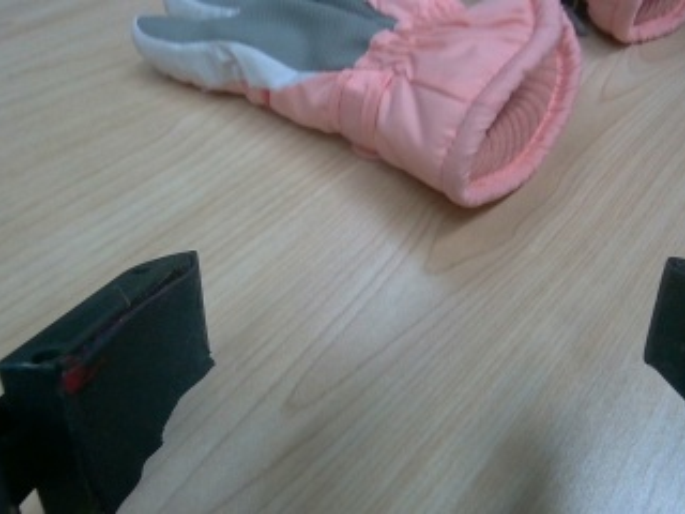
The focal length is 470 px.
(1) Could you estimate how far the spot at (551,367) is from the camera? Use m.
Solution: 0.126
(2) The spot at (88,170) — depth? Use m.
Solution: 0.193
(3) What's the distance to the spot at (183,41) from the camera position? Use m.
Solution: 0.207
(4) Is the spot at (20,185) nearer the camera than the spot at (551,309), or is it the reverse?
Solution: spot at (551,309)
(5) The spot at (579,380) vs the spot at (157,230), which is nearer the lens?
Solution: spot at (579,380)
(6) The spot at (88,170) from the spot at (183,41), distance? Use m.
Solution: 0.068
